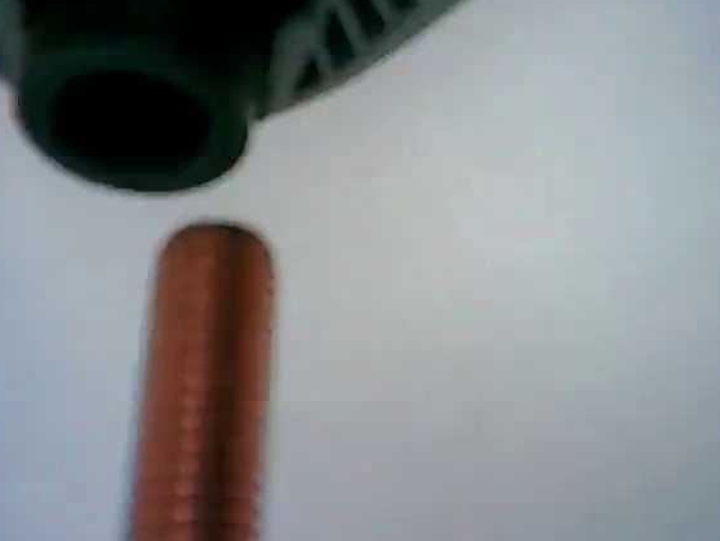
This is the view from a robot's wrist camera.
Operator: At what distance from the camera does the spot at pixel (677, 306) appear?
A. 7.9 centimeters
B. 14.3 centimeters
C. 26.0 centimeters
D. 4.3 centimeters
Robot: C. 26.0 centimeters
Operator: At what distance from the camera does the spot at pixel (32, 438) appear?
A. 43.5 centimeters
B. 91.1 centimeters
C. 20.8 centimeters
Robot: C. 20.8 centimeters
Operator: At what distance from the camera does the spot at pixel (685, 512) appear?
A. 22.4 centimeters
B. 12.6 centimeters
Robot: A. 22.4 centimeters
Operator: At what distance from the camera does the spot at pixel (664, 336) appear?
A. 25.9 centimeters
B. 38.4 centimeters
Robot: A. 25.9 centimeters
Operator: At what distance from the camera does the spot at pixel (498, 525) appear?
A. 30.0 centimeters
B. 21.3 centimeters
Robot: B. 21.3 centimeters
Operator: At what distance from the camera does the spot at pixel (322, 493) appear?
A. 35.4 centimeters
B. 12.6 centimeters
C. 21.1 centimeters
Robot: C. 21.1 centimeters
